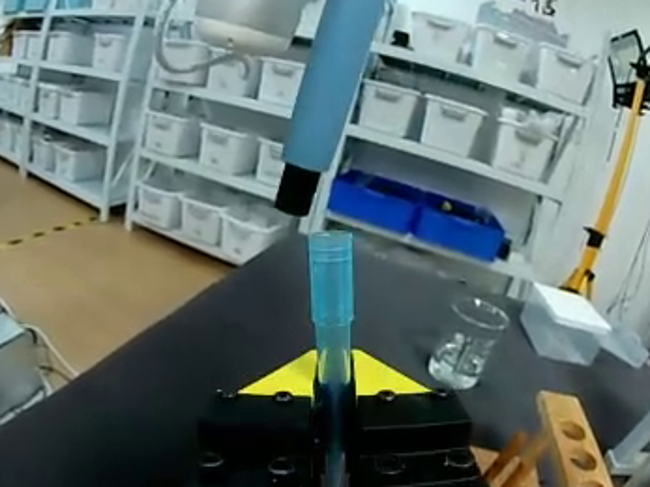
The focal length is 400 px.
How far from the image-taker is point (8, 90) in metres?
2.594

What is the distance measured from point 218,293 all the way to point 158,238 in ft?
6.929

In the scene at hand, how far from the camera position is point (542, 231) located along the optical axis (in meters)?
2.084

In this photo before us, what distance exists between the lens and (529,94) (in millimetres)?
1543

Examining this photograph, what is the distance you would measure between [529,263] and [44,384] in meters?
2.134

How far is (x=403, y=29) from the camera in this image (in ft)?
6.743

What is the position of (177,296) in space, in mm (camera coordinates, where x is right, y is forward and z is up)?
(-720, 1826, -267)

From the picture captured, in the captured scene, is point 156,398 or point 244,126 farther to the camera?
point 244,126

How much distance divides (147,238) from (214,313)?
214.5 cm

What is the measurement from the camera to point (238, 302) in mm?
451

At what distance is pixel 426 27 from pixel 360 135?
64.4 centimetres

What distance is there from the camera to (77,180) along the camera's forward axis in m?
2.528

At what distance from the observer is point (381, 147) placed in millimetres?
2307

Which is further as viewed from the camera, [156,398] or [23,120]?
[23,120]

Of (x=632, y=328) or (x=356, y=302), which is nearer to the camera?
(x=356, y=302)

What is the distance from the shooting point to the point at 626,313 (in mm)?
2079

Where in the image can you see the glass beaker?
(474,341)

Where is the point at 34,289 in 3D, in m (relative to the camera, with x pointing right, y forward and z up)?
(-1.332, 1.453, -0.240)
